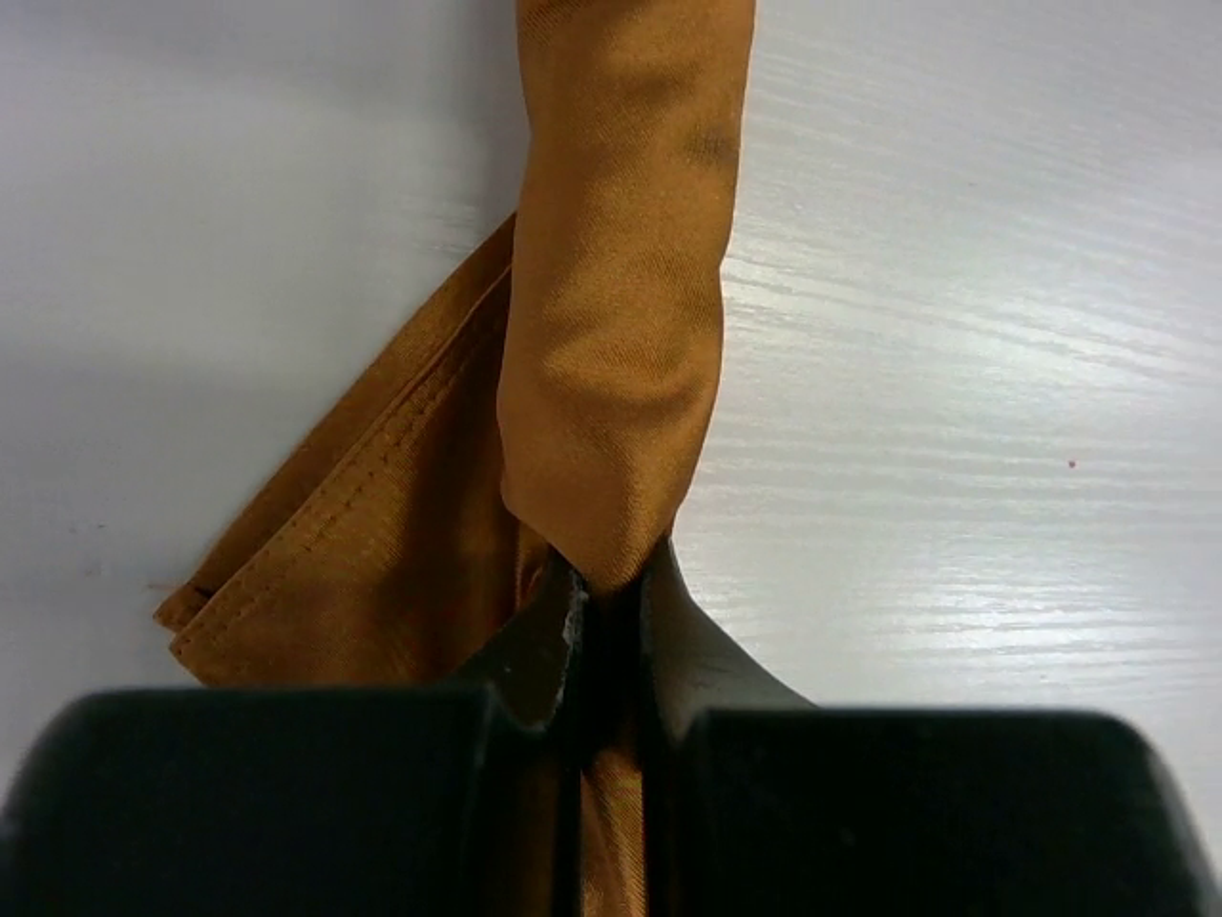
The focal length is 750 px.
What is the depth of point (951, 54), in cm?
17.2
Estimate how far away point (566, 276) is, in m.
0.122
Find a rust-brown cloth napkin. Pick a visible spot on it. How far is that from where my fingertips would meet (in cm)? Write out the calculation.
Where the fingertips would meet: at (613, 555), depth ~ 14.9 cm
Rust-brown cloth napkin: at (531, 415), depth ~ 12.3 cm
Forward = object depth - fingertip depth = 12.3 - 14.9 = -2.6 cm
Right of the fingertips ~ -1.3 cm
Down from the fingertips ~ -2.6 cm
Distance = sqrt(forward**2 + right**2 + down**2) = sqrt((-2.6)**2 + (-1.3)**2 + (-2.6)**2) = 3.9 cm
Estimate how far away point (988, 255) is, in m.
0.182
